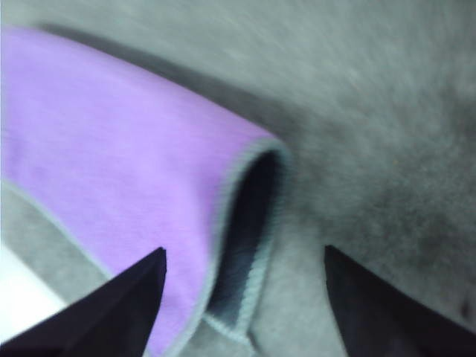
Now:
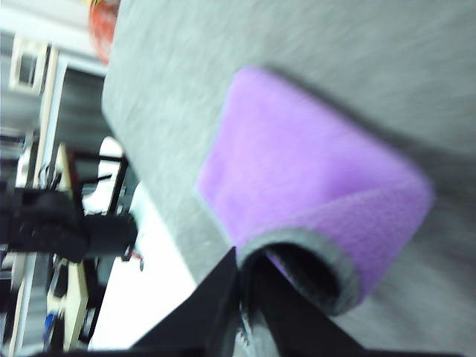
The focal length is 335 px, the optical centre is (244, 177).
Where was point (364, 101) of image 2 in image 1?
[116, 30]
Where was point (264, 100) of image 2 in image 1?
[34, 54]
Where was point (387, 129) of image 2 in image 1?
[136, 48]
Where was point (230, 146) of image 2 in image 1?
[22, 115]
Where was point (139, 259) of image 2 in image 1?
out of view
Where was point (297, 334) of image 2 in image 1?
on the gripper
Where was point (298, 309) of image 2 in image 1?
on the gripper
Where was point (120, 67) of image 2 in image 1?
out of view
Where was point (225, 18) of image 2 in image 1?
out of view
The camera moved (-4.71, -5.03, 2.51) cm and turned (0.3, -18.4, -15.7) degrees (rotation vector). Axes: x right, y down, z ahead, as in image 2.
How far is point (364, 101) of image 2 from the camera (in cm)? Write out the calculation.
Same point in image 1: (116, 30)
Lens distortion: small
With the camera's turn undone = (116, 30) rotated by (-0.3, 18.4, 15.7) degrees = (269, 26)
Disparity in x = 269 - 364 = -95 px
Pixels from centre = 269 - 244 = 25 px
Depth = (focal length · move right - pixels from centre · move ahead) / disparity = (335 · (-4.71) - 25 · 2.51) / (-95) = (-1577.85 - 62.75) / (-95) = -1640.6 / (-95) = 17.3 cm
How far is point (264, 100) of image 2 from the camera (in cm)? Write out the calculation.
Same point in image 1: (34, 54)
Lens distortion: small
With the camera's turn undone = (34, 54) rotated by (-0.3, 18.4, 15.7) degrees = (196, 37)
Disparity in x = 196 - 264 = -68 px
Pixels from centre = 196 - 244 = -48 px
Depth = (focal length · move right - pixels from centre · move ahead) / disparity = (335 · (-4.71) - (-48) · 2.51) / (-68) = (-1577.85 - (-120.48)) / (-68) = -1457.37 / (-68) = 21.4 cm
